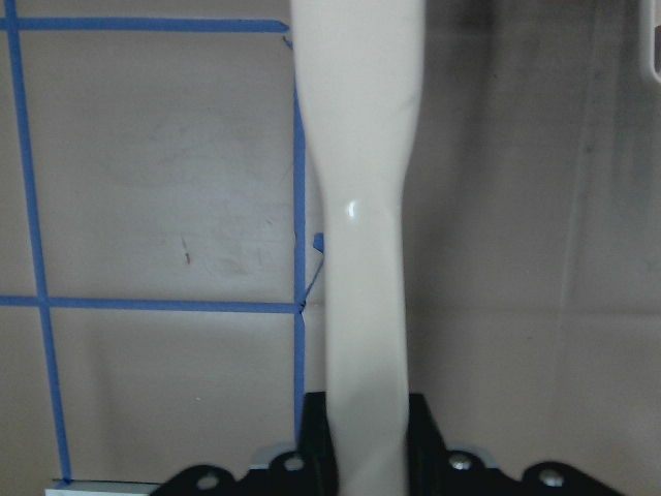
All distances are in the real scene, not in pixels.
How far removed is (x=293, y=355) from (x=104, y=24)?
12.92 inches

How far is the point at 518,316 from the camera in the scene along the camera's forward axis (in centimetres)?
43.6

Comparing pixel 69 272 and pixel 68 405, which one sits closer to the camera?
pixel 69 272

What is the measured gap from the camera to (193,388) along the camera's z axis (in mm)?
461

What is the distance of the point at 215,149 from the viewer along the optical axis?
41.3 centimetres

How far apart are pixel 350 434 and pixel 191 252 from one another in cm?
32.9

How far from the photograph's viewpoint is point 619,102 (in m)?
0.395

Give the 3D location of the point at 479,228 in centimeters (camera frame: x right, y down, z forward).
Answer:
(12.8, -1.9, 42.0)

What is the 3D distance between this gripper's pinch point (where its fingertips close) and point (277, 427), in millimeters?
334

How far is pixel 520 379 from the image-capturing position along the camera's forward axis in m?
0.449

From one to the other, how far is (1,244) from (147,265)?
135 millimetres

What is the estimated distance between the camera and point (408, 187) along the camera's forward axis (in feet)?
1.359

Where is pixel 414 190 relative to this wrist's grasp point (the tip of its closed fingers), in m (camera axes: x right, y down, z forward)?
(0.058, -0.109, 0.255)

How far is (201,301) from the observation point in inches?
17.40

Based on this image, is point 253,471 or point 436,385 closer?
point 253,471

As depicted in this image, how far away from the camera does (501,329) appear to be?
439 millimetres

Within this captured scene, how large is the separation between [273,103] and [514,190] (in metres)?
0.219

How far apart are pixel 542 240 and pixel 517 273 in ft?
0.117

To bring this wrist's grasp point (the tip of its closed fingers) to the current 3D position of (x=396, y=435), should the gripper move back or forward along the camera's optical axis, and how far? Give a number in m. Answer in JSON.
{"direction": "back", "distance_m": 0.025}

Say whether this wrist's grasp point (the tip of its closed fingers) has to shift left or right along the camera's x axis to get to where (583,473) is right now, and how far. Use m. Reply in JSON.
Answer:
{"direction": "right", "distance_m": 0.044}

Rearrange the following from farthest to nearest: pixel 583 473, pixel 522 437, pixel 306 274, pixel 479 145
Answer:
1. pixel 522 437
2. pixel 306 274
3. pixel 479 145
4. pixel 583 473

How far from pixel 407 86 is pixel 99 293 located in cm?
39.3

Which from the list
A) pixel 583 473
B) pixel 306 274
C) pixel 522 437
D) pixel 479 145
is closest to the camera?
pixel 583 473

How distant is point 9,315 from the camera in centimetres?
45.1

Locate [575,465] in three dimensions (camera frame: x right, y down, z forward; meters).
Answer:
(0.237, 0.210, 0.466)

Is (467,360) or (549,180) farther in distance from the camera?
(467,360)

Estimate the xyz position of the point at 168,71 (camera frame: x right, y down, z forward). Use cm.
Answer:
(-13.7, -14.9, 40.0)
